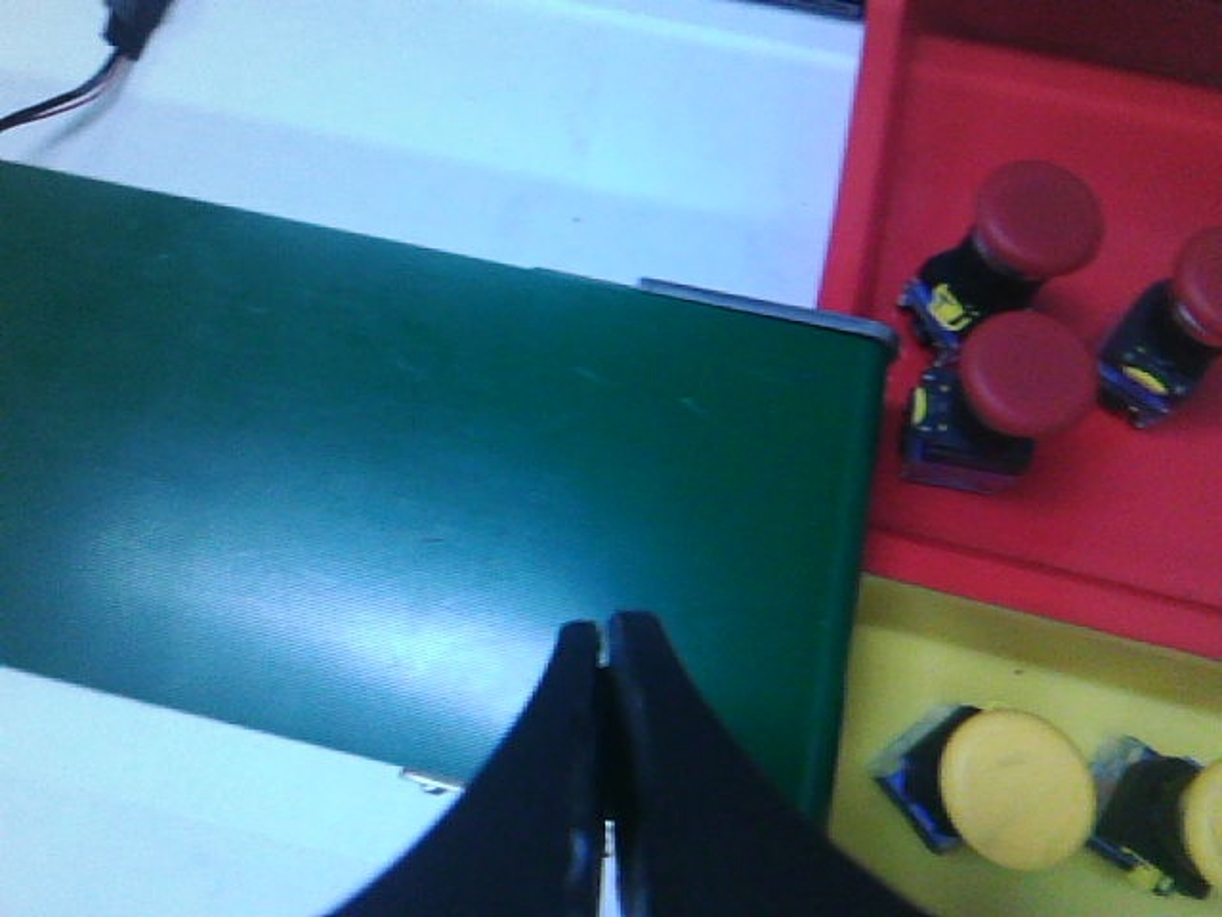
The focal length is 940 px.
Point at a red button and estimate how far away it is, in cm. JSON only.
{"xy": [1024, 367], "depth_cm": 26.9}
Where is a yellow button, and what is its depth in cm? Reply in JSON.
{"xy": [1016, 784], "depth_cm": 23.9}
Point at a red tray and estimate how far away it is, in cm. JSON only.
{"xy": [1104, 539], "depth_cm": 33.0}
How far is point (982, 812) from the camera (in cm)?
23.8
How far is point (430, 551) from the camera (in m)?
0.26
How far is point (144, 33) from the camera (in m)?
0.40
